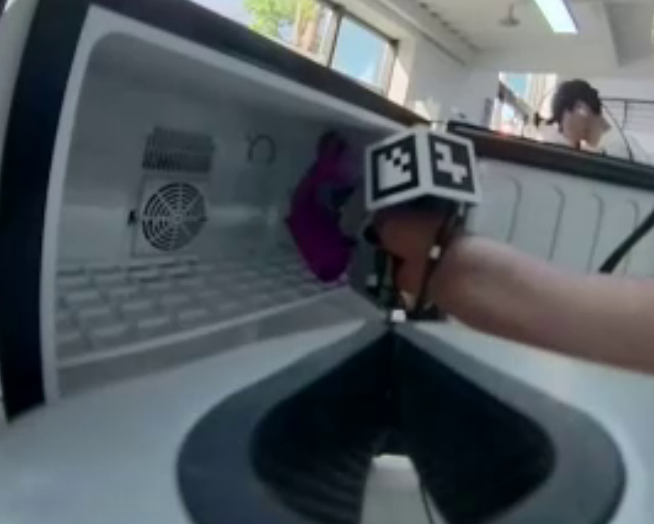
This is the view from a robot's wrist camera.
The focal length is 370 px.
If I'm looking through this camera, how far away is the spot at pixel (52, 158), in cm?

13.5 centimeters

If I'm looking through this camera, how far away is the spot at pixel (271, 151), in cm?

47.8 centimeters

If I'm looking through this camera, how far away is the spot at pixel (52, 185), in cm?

13.9 centimeters

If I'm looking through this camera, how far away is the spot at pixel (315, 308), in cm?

44.8 centimeters

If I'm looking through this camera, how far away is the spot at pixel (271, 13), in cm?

247.8 centimeters

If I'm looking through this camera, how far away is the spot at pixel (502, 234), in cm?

39.9 centimeters

